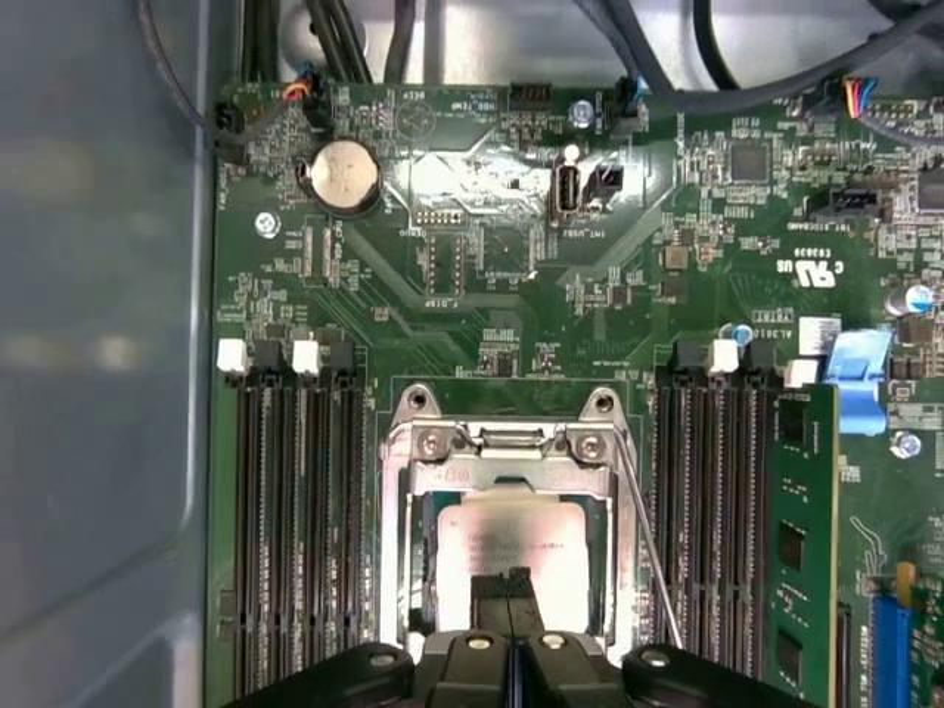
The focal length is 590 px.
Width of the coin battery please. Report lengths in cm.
2.2 centimeters.
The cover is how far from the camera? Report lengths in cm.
16.9 centimeters.
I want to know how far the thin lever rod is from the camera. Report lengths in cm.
17.3 centimeters.
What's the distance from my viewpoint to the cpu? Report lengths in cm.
16.7 centimeters.
